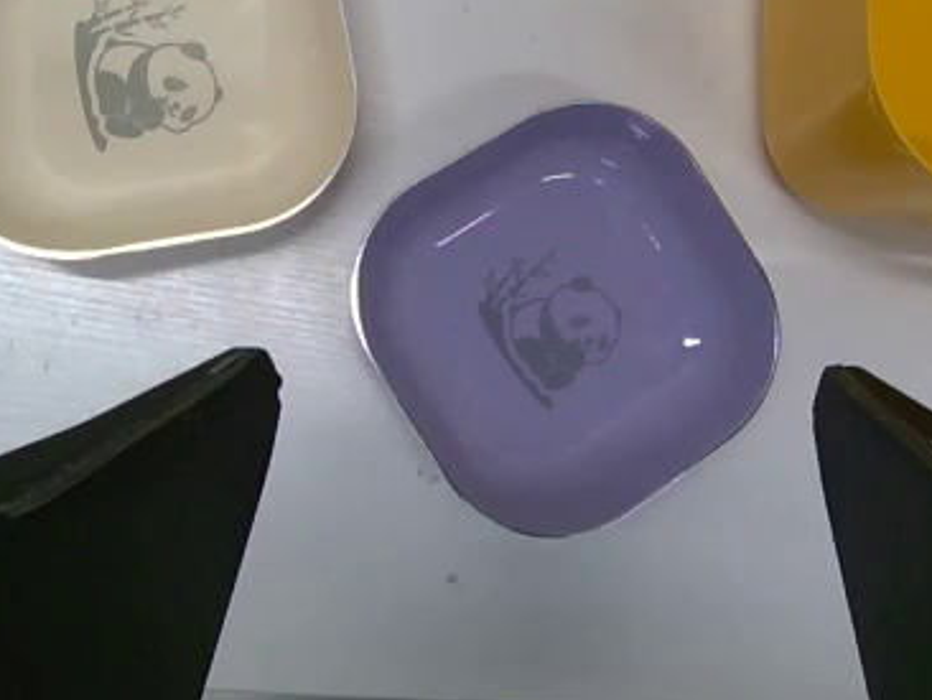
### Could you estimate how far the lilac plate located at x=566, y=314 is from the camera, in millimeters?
Relative to the camera, the lilac plate located at x=566, y=314 sits at a depth of 401 mm.

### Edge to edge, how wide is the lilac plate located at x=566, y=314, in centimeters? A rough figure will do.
The lilac plate located at x=566, y=314 is roughly 14 cm across.

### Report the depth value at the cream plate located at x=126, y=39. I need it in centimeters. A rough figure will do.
Measured from the camera, the cream plate located at x=126, y=39 is 37 cm away.

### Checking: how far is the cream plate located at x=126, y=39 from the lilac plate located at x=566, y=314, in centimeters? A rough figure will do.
A straight line from the cream plate located at x=126, y=39 to the lilac plate located at x=566, y=314 would be 20 cm long.

